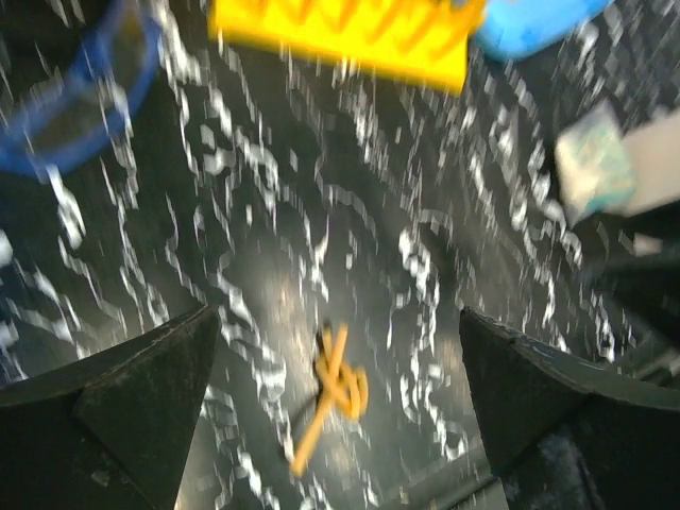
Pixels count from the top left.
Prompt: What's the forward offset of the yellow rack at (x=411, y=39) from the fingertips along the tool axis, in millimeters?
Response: 305

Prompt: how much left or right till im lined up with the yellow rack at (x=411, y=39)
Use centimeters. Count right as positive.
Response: +6.3

